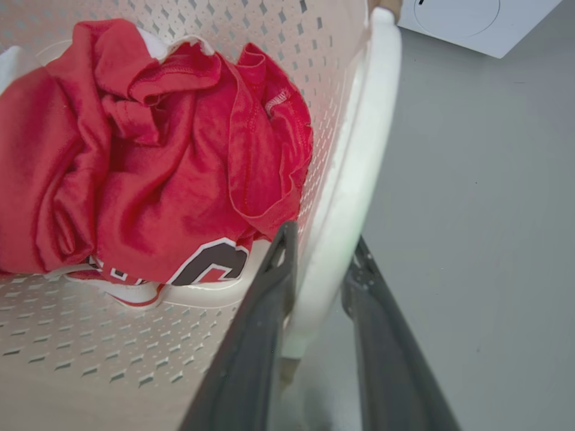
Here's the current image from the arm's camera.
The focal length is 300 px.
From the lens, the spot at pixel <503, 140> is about 46.4 centimeters away.
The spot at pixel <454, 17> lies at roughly 42.7 centimeters from the camera.
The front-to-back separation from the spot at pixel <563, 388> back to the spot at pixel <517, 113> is 7.6 centimeters.
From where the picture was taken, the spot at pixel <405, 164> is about 46.5 centimeters away.
